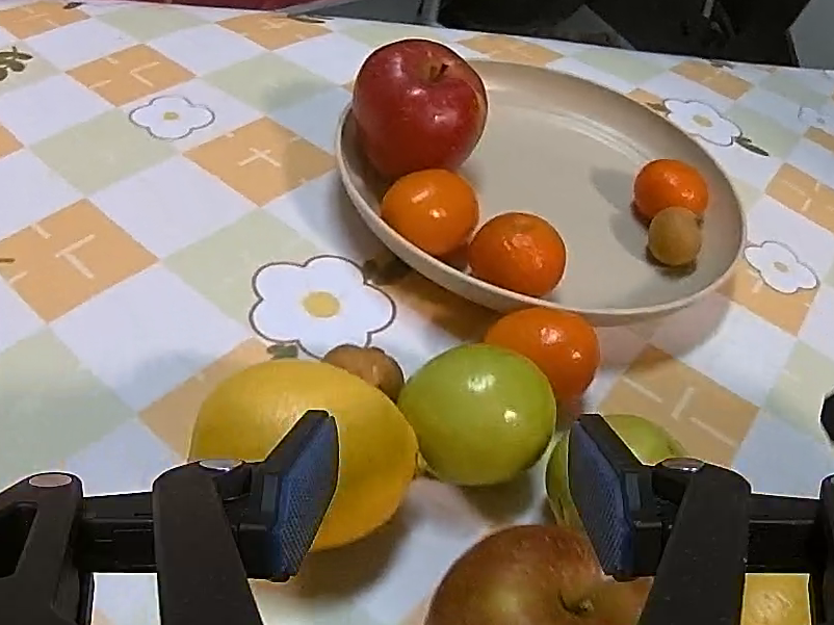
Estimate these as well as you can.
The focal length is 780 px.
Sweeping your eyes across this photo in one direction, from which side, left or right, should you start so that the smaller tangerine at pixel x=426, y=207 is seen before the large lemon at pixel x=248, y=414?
right
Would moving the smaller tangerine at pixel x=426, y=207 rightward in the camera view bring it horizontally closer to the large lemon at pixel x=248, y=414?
no
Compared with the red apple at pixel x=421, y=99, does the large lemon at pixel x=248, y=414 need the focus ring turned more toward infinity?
no
